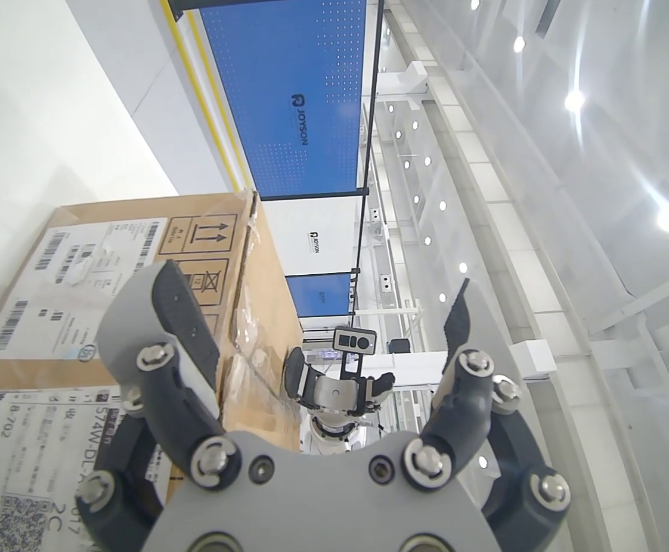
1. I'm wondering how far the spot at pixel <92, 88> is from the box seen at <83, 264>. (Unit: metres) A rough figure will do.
0.2 m
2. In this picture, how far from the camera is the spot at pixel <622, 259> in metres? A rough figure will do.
6.1 m
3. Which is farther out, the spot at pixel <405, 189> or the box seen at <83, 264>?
the spot at pixel <405, 189>
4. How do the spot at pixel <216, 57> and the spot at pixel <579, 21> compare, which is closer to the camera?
the spot at pixel <216, 57>
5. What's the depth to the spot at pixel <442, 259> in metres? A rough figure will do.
8.7 m
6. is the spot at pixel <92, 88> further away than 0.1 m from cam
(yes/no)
yes
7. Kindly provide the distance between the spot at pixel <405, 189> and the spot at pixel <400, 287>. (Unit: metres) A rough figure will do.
3.5 m
